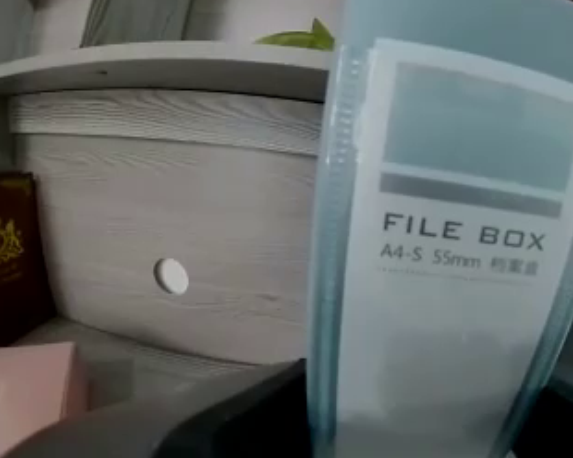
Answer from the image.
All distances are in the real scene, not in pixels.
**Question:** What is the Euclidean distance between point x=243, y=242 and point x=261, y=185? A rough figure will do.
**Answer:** roughly 7 centimetres

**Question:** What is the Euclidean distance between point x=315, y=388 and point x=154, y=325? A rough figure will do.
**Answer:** roughly 40 centimetres

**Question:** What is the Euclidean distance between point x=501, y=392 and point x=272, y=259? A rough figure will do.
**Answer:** roughly 30 centimetres

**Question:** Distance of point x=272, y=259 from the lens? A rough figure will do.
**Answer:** roughly 34 centimetres

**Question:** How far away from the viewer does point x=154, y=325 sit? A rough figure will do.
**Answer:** roughly 40 centimetres

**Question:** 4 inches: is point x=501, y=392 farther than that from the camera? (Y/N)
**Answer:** N

